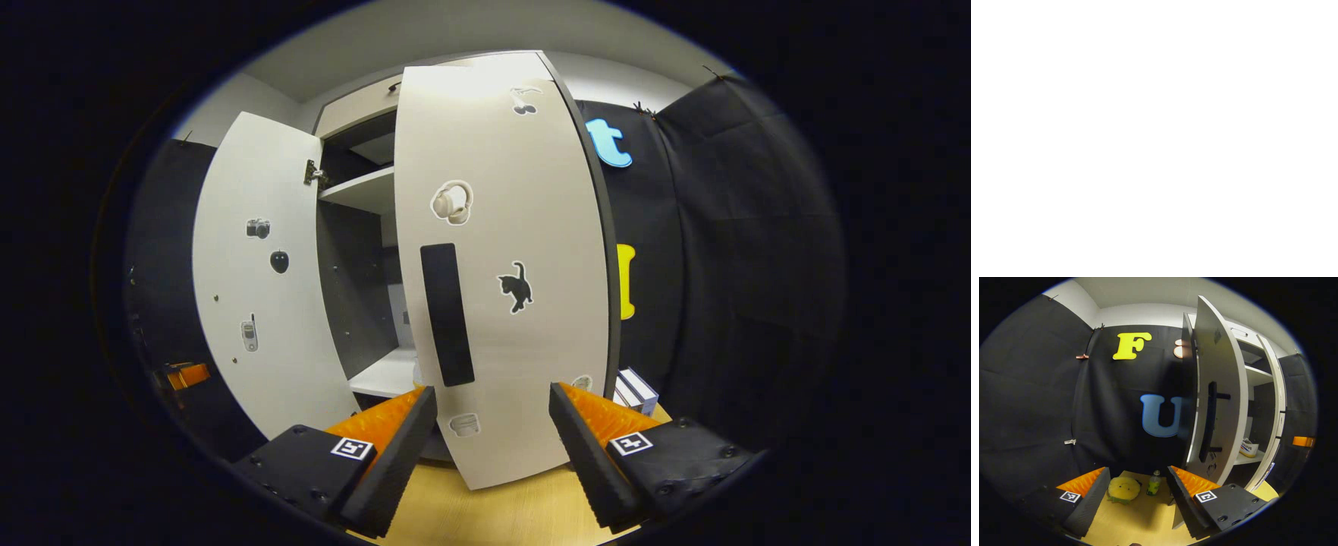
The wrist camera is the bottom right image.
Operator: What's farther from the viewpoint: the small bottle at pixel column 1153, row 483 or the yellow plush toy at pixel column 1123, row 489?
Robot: The small bottle.
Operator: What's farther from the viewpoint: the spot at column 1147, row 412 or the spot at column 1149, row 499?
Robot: The spot at column 1147, row 412.
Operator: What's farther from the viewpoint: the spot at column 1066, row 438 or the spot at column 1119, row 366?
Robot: The spot at column 1119, row 366.
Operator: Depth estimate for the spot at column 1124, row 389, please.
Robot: About 78.0 centimetres.
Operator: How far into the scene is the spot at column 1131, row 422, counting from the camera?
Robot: About 78.8 centimetres.
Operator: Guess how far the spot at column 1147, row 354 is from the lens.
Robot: About 77.4 centimetres.
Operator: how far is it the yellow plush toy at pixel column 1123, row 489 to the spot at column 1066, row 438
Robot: About 53.0 centimetres.
